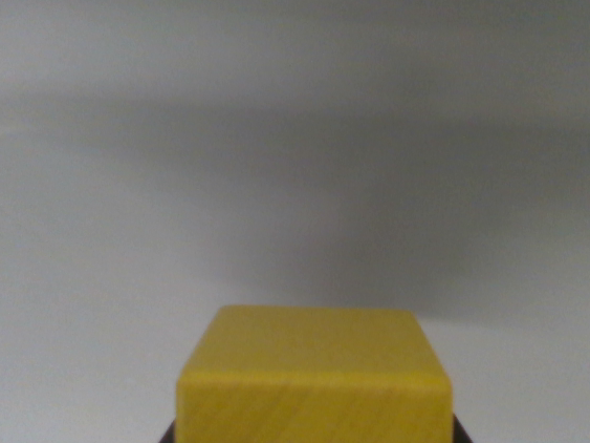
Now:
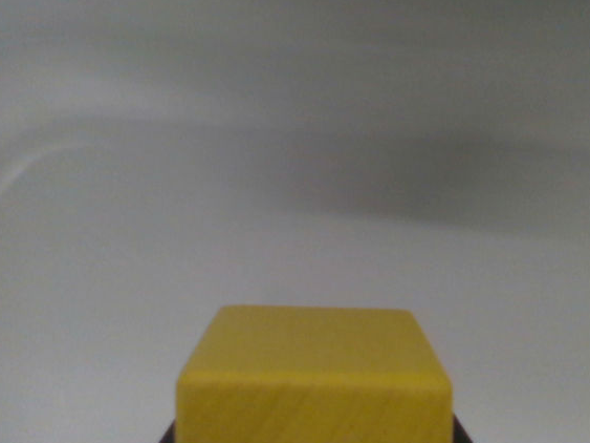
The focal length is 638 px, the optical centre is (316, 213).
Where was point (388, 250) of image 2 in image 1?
[403, 261]
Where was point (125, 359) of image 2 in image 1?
[76, 396]
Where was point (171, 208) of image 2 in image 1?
[133, 208]
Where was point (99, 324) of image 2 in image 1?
[43, 353]
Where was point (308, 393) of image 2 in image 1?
moved
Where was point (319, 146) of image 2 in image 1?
[318, 131]
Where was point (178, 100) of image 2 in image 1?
[141, 72]
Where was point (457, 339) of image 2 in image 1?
[489, 372]
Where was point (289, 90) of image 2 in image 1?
[281, 60]
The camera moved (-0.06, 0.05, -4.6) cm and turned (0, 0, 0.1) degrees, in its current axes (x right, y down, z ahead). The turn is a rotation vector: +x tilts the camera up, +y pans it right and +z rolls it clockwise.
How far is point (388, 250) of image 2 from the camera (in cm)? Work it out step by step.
Same point in image 1: (403, 261)
Lens distortion: small
Without the rotation = (403, 261) rotated by (0, 0, -0.1) degrees = (403, 261)
Parallax in x = 403 - 388 = 15 px
Pixels from centre = 403 - 316 = 87 px
Depth = (focal length × move right - pixels from centre × move ahead) / parallax = (638 × (-0.06) - 87 × (-4.6)) / 15 = (-38.28 - (-400.2)) / 15 = 361.92 / 15 = 24.1 cm
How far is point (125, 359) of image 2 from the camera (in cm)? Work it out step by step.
Same point in image 1: (76, 396)
Lens distortion: small
Without the rotation = (76, 396) rotated by (0, 0, -0.1) degrees = (76, 396)
Parallax in x = 76 - 125 = -49 px
Pixels from centre = 76 - 316 = -240 px
Depth = (focal length × move right - pixels from centre × move ahead) / parallax = (638 × (-0.06) - (-240) × (-4.6)) / (-49) = (-38.28 - 1104) / (-49) = -1142.28 / (-49) = 23.3 cm
